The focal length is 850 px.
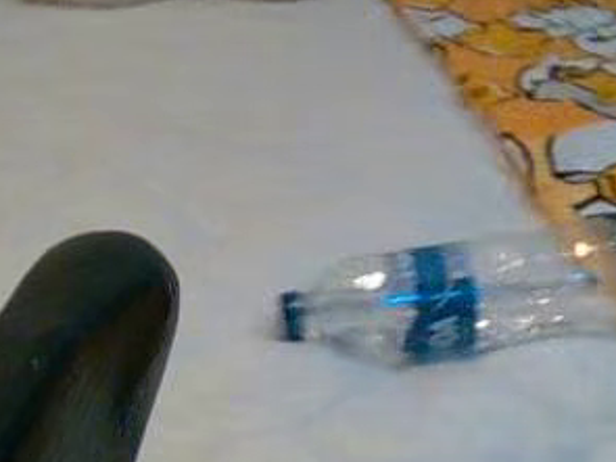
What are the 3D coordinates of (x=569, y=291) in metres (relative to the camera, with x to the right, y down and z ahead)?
(0.159, 0.037, 0.513)

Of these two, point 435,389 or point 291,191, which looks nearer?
point 435,389

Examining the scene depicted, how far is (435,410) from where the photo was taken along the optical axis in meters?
0.434

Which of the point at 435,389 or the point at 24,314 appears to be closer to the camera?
the point at 24,314

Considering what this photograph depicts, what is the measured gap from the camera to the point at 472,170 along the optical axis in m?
0.693

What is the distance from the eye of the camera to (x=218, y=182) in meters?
0.676

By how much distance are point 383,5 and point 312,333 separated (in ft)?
2.669

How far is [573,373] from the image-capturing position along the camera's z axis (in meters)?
0.453

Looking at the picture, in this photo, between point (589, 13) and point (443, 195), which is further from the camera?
point (589, 13)

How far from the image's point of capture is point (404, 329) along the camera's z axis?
18.60 inches

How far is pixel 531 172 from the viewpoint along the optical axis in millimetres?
662

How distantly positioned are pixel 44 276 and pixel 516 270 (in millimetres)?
467

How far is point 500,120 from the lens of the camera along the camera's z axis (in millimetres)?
761

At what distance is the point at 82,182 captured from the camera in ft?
2.209

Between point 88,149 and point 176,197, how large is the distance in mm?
129

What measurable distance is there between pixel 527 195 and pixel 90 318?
0.596 meters

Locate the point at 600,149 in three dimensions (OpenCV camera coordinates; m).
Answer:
(0.241, -0.067, 0.688)
